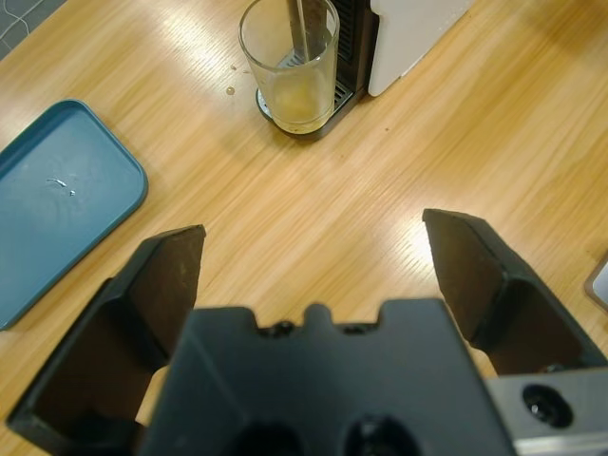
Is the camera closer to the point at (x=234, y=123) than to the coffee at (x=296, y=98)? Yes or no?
no
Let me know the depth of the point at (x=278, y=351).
roughly 0.051 meters
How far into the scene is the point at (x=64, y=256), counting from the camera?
roughly 0.293 meters
